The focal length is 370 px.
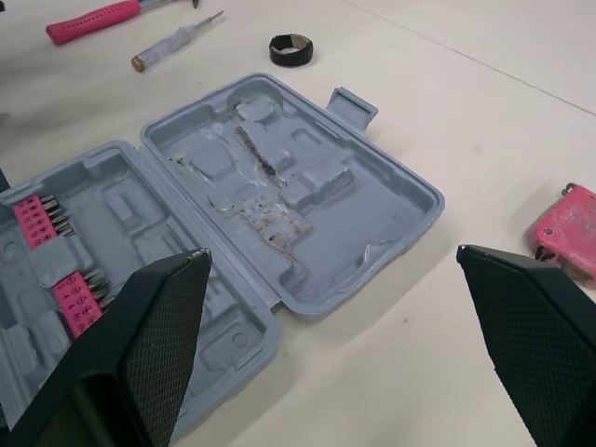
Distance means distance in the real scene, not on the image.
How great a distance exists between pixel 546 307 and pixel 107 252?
8.94 inches

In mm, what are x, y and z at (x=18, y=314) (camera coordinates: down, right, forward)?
(49, -159, 201)

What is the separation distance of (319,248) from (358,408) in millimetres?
88

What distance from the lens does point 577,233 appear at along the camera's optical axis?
21.5 centimetres

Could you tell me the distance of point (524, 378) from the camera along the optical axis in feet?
0.241

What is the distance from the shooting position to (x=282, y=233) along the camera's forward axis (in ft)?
0.745

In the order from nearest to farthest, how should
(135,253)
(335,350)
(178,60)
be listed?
(335,350)
(135,253)
(178,60)

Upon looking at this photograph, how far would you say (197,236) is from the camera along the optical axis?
0.217 m

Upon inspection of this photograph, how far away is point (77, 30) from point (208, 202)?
30.6 centimetres

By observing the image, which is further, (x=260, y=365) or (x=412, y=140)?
(x=412, y=140)

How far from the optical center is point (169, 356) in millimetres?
73

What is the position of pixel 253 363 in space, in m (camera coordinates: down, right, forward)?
(0.063, -0.022, 0.167)

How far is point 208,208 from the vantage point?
232mm

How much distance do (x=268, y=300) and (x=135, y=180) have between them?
14.0 cm

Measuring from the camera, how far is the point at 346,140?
0.262 m

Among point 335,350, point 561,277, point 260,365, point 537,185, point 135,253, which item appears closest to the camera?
point 561,277

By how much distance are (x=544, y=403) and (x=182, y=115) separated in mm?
285

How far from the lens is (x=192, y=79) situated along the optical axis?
13.61 inches

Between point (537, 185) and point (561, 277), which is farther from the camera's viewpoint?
point (537, 185)

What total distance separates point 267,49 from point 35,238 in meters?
0.276

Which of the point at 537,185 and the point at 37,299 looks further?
the point at 537,185

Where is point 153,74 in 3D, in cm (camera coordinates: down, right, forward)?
(-14.8, -14.6, 35.3)

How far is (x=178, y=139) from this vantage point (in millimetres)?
286
